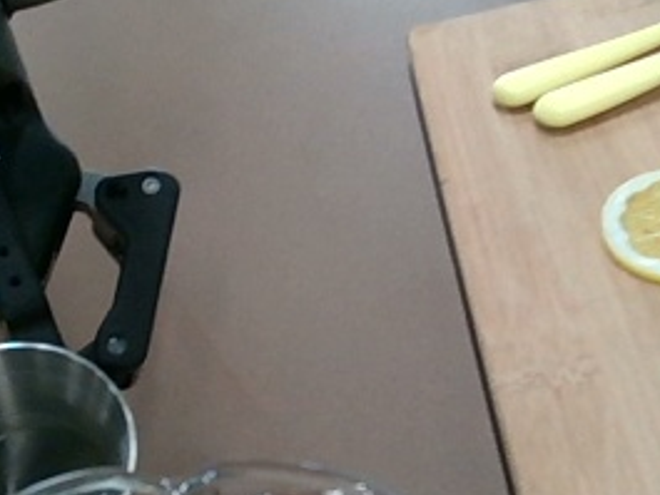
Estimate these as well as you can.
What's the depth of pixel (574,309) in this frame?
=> 336 millimetres
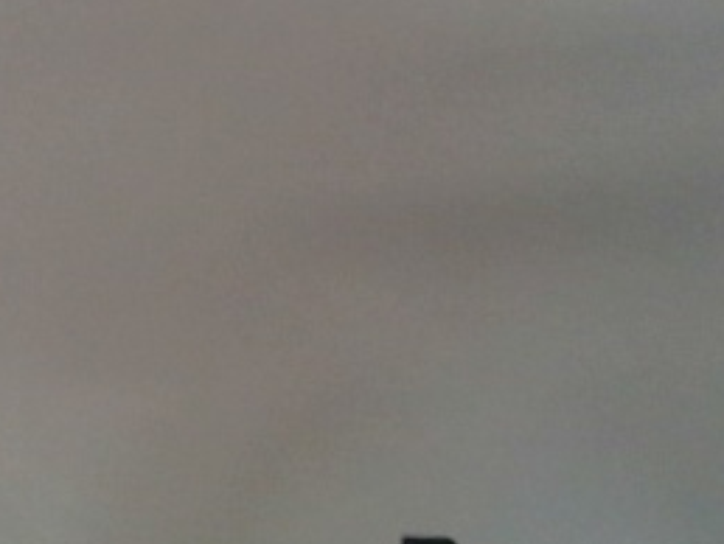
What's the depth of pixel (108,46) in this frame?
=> 565 millimetres
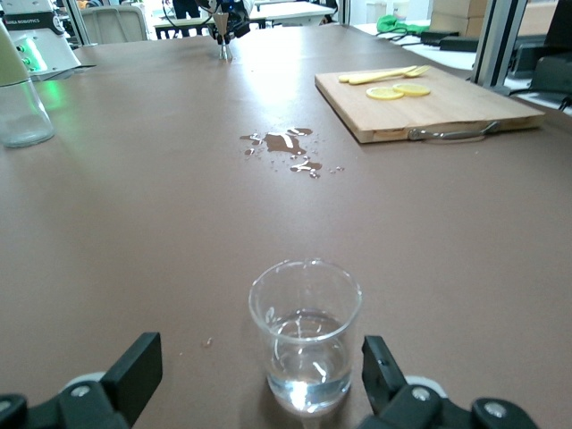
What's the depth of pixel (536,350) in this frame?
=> 184 millimetres
